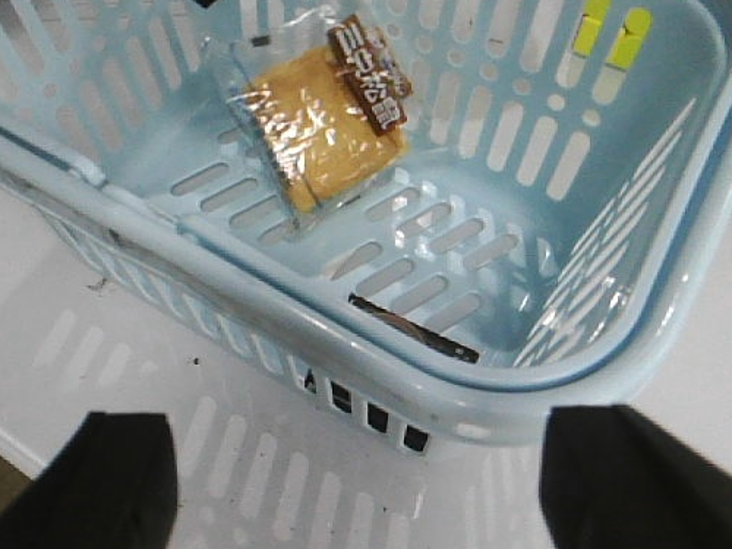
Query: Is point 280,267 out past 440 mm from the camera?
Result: no
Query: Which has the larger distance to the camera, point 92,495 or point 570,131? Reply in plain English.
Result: Farther: point 570,131
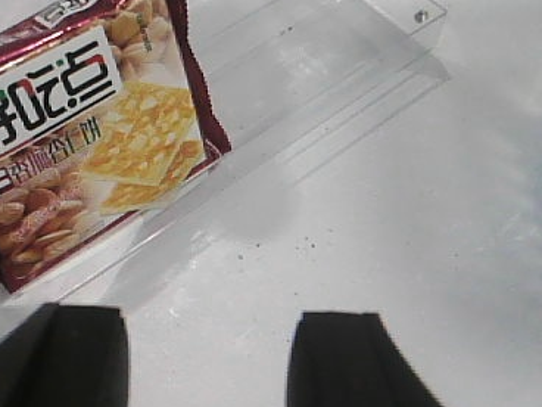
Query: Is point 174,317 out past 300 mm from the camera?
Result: yes
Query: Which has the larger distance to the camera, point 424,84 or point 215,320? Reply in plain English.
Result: Farther: point 424,84
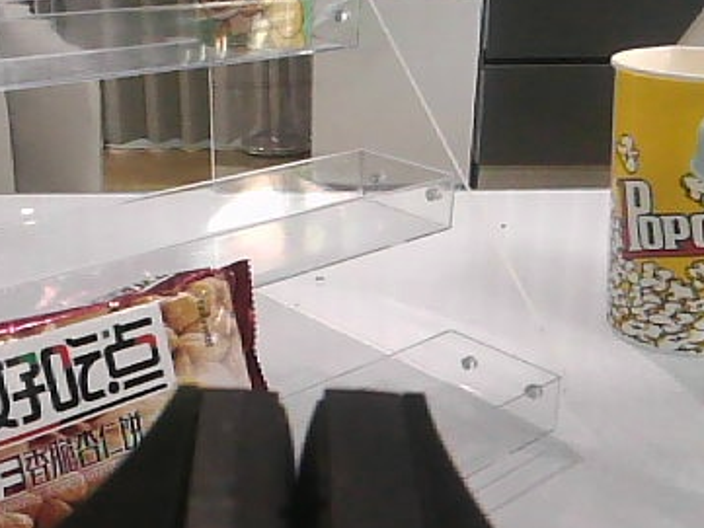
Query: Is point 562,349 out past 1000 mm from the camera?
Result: no
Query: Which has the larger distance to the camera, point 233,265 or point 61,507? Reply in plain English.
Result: Farther: point 233,265
